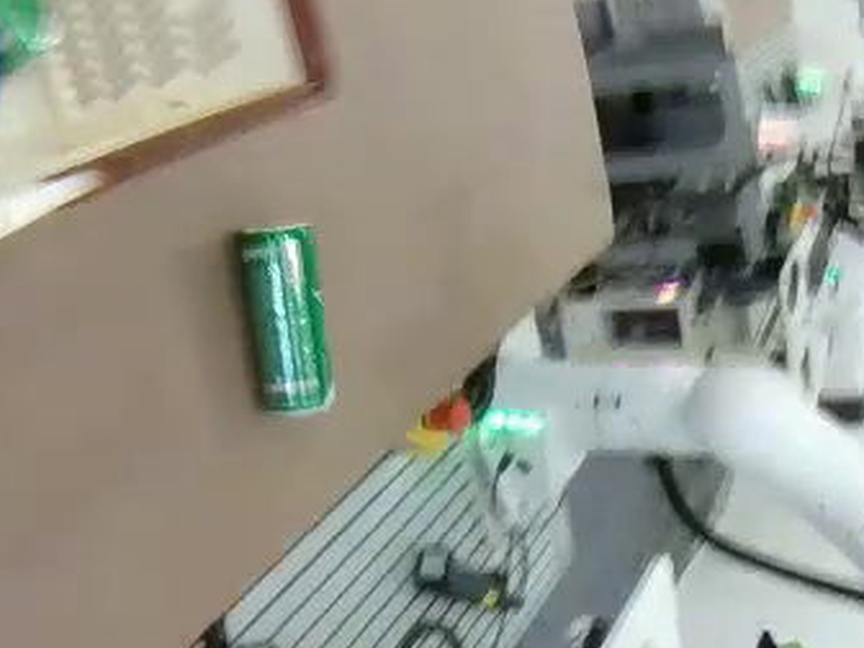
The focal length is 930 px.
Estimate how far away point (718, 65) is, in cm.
233.6
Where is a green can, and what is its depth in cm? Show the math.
Position in the image: (279, 255)
Edges: (273, 227), (299, 413)
Apparent size = √((299 − 273)² + (413 − 227)²) = 188 px
Actual size ≈ 13.0 cm
Distance from the camera = focal length × actual size ÷ apparent size = 930 × 13.0 ÷ 188 = 64.3 cm
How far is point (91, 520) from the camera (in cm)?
54.1
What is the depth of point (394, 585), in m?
1.067
